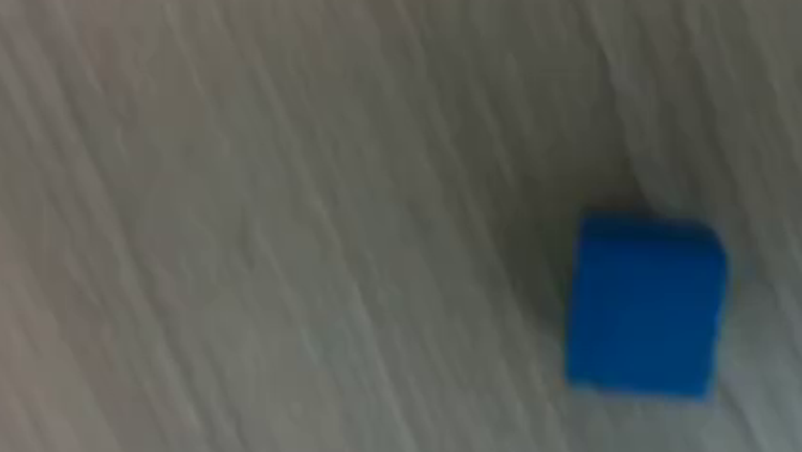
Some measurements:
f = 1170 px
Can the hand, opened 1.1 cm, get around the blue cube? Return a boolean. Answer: False
